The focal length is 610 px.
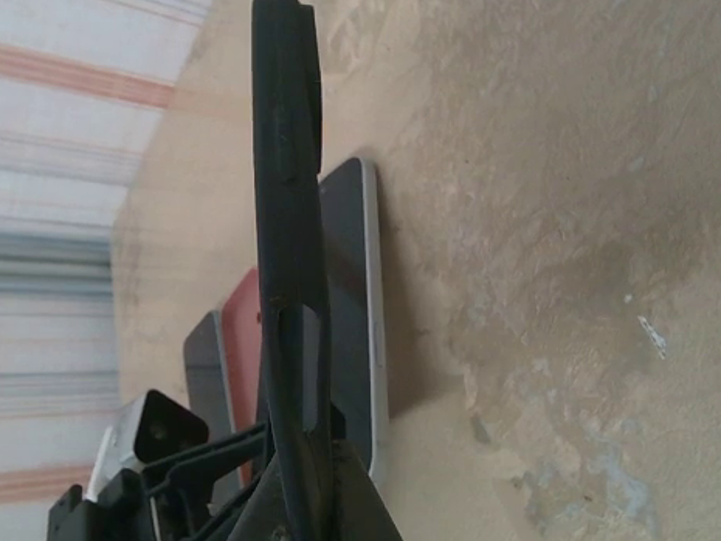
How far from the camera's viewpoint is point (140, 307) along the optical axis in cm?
58.2

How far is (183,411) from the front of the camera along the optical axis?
0.292m

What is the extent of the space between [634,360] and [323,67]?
218 mm

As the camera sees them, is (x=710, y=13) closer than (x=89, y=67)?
Yes

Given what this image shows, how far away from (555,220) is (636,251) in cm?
2.8

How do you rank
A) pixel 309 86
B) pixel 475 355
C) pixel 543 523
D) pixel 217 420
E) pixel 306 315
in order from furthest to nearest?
pixel 217 420 → pixel 475 355 → pixel 543 523 → pixel 309 86 → pixel 306 315

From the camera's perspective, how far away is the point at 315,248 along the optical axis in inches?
3.34

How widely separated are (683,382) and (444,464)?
0.095 m

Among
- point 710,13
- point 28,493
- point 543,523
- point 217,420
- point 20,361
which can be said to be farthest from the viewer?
point 20,361

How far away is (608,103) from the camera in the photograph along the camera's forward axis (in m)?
0.182

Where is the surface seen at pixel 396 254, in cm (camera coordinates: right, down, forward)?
(1.4, -0.7, 25.9)

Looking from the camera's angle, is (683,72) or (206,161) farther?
(206,161)

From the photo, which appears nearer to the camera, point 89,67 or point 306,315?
point 306,315

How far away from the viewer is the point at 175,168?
0.517 m

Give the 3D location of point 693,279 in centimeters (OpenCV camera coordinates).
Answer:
(8.3, 0.2, 16.0)

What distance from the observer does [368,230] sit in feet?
0.852

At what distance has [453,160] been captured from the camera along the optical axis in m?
0.233

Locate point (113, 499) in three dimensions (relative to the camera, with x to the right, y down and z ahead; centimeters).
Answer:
(-9.1, 8.5, 21.9)

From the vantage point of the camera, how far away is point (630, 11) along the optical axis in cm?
17.8

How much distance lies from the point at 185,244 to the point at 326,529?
0.439 metres

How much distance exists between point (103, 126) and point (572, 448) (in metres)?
0.517

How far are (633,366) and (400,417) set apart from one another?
0.340 feet

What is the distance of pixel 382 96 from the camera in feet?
0.898
